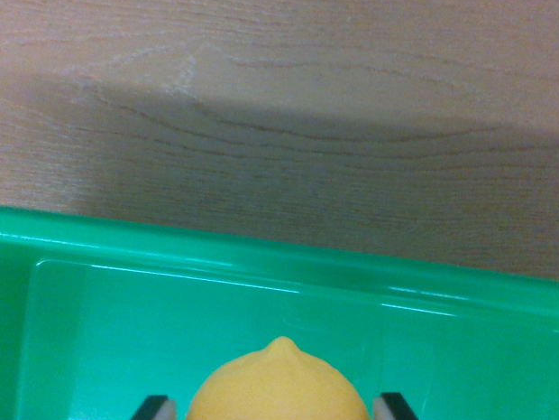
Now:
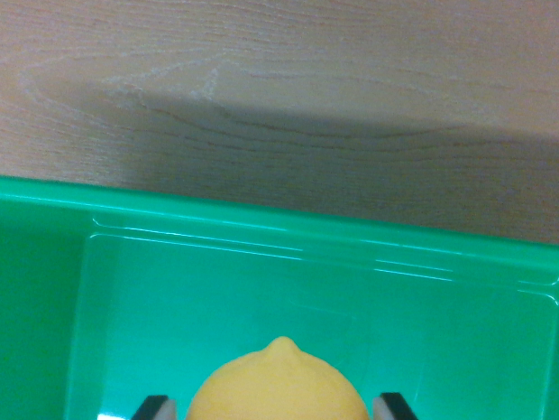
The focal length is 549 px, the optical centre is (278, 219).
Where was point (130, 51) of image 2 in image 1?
[87, 33]
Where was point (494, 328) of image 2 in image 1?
[538, 379]
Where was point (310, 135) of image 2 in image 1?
[309, 138]
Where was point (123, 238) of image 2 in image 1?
[78, 264]
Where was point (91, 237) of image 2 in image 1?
[38, 264]
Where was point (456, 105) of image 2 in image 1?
[492, 100]
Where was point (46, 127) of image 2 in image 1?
out of view
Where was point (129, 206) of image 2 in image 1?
[58, 238]
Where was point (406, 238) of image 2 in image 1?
[441, 285]
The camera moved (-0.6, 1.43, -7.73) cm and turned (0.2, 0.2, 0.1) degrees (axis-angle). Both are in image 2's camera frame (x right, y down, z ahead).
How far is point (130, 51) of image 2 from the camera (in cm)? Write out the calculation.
In image 1: (87, 33)
Lens distortion: small
With the camera's turn undone = (87, 33) rotated by (-0.2, -0.2, -0.1) degrees = (85, 35)
Disparity in x = 85 - 130 = -45 px
Pixels from centre = 85 - 278 = -193 px
Depth = (focal length · move right - pixels from centre · move ahead) / disparity = (549 · (-0.6) - (-193) · (-7.73)) / (-45) = (-329.4 - 1491.89) / (-45) = -1821.29 / (-45) = 40.5 cm
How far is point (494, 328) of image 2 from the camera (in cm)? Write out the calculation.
In image 1: (538, 379)
Lens distortion: small
With the camera's turn undone = (538, 379) rotated by (-0.2, -0.2, -0.1) degrees = (536, 380)
Disparity in y = 380 - 328 = 52 px
Pixels from centre = 380 - 219 = 161 px
Depth = (focal length · move down - pixels from centre · move ahead) / disparity = (549 · 1.43 - 161 · (-7.73)) / 52 = (785.07 - (-1244.53)) / 52 = 2029.6 / 52 = 39.0 cm
